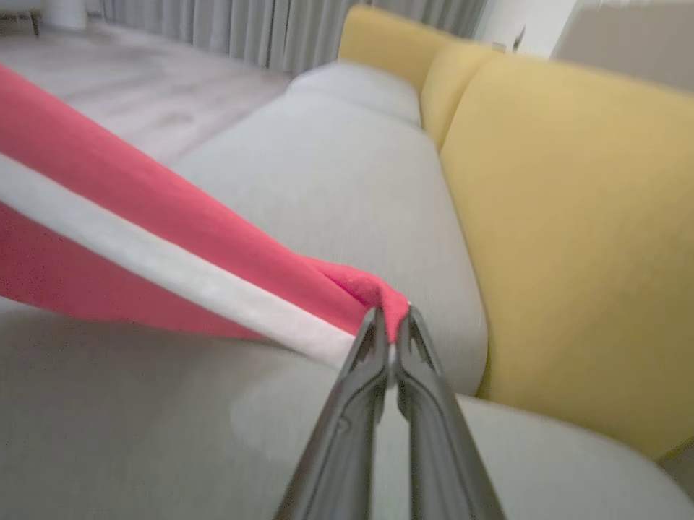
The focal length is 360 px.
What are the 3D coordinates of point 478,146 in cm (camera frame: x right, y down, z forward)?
(33.4, -28.6, 89.7)

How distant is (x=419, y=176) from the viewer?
0.858m

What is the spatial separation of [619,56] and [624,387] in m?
0.995

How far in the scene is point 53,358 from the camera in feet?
0.871

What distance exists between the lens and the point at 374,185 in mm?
715

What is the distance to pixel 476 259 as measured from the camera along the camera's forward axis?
0.661 metres

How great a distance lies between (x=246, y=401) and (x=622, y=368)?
0.411m

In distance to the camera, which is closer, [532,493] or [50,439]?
[50,439]

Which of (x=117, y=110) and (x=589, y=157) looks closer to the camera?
(x=589, y=157)

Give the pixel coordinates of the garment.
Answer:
(105,196)

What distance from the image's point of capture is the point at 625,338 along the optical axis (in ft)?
1.162

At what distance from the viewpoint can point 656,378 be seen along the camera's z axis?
371 millimetres

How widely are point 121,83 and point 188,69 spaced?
0.684 meters

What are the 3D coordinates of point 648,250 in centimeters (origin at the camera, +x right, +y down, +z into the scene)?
(29.9, -1.1, 32.2)

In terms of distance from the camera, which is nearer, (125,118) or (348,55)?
(125,118)

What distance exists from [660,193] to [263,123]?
2.565ft

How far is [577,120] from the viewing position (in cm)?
50.8

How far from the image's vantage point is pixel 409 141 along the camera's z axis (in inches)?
43.28
